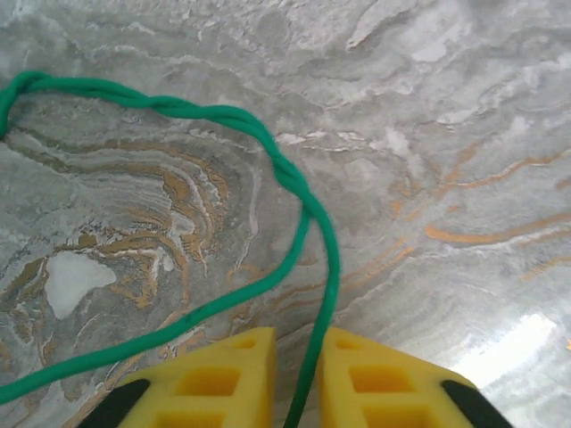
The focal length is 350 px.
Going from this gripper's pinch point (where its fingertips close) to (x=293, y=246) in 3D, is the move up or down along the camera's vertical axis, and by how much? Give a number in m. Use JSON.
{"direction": "up", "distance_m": 0.026}

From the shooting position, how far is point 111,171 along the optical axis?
0.11 m

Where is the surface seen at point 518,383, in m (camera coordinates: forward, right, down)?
(0.095, 0.063, 0.047)

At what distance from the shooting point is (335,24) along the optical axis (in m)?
0.11

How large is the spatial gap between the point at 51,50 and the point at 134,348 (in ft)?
0.32

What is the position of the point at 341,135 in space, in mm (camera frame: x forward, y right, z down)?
(104, 15, -23)

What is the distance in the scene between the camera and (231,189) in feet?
0.34

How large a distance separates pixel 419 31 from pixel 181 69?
74 millimetres

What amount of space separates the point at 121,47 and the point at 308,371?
114 mm

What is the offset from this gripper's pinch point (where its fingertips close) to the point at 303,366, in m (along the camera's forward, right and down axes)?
(0.005, 0.003, 0.007)

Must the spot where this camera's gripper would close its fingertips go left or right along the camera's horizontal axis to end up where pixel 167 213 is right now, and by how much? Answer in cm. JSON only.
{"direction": "left", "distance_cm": 3.8}

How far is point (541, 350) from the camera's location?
9.6 cm

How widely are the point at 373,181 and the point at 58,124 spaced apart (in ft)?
0.32

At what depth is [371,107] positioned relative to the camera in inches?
4.10

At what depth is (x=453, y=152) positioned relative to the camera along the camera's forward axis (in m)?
0.10

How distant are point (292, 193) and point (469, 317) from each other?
0.200ft

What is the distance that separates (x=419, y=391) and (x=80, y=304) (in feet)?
0.31

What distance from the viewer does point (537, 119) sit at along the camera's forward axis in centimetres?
10.1

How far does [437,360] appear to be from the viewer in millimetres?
97

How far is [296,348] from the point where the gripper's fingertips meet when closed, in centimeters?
0.7

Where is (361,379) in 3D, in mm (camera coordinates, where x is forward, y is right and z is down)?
(72, 15, 34)

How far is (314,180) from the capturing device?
10.3 cm
